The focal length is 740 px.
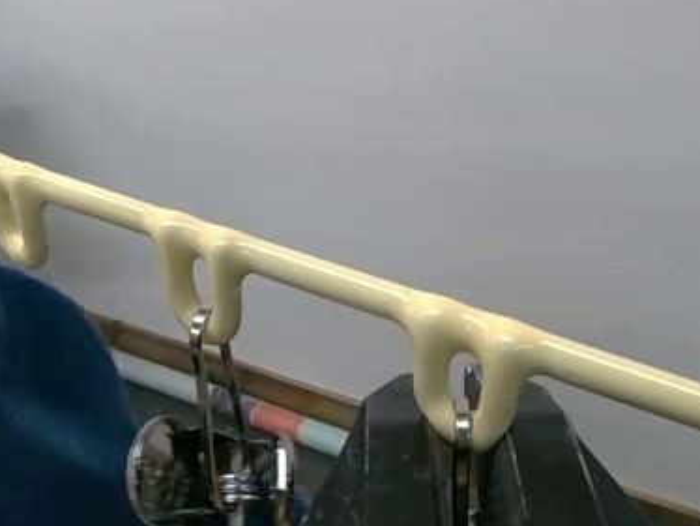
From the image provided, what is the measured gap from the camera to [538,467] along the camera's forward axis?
0.235 feet

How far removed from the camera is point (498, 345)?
0.08 metres

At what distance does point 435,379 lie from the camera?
0.08 m

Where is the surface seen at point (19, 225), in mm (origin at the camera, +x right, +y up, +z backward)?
(-49, 5, -111)

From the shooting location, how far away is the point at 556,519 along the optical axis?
6.6cm

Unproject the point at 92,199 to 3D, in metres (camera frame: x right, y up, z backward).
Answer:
(-0.036, 0.009, -0.105)

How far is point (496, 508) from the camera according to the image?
0.07 meters

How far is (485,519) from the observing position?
0.243ft

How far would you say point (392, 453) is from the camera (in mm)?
74

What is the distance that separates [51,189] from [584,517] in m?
0.08

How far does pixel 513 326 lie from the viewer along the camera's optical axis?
0.08 m

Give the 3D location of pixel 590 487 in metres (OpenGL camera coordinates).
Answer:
(0.024, -0.022, -0.070)

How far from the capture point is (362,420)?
8.1 centimetres
